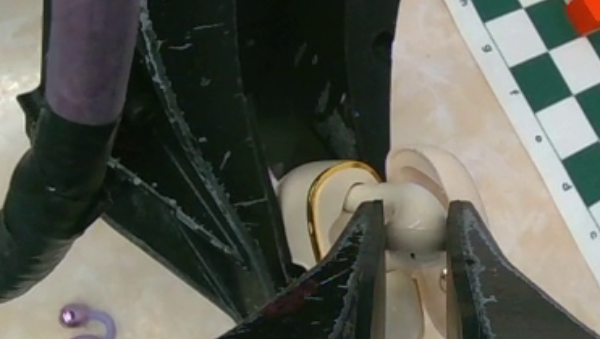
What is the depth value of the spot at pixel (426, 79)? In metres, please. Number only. 0.462
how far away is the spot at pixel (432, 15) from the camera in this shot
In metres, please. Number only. 0.476
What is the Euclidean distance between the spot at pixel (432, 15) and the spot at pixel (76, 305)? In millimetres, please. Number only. 282
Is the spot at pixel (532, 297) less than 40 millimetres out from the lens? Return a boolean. False
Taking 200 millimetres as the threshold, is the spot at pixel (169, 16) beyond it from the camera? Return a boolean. False
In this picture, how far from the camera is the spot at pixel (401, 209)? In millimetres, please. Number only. 144
